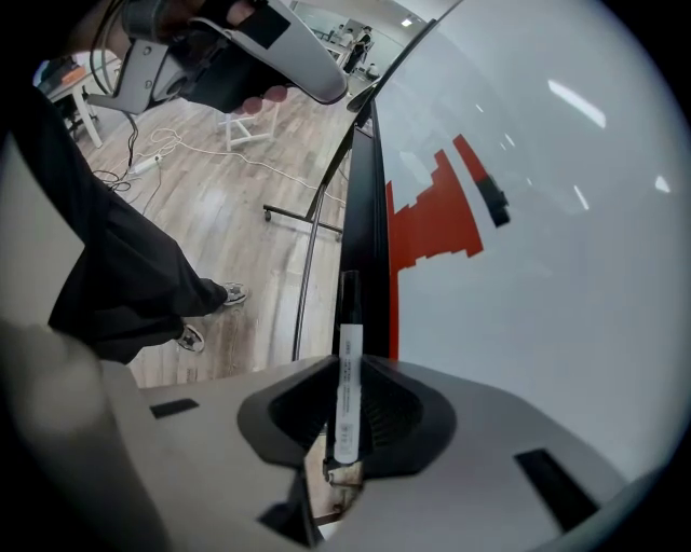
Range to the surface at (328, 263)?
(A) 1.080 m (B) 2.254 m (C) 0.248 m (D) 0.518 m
(A)
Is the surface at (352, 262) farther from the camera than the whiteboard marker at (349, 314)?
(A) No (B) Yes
(B)
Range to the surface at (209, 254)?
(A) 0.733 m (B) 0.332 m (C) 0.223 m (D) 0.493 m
(A)
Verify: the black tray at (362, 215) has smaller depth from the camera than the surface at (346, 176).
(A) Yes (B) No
(A)
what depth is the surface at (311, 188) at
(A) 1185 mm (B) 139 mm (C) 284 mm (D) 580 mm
(A)
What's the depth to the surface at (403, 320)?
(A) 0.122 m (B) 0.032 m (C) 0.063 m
(A)
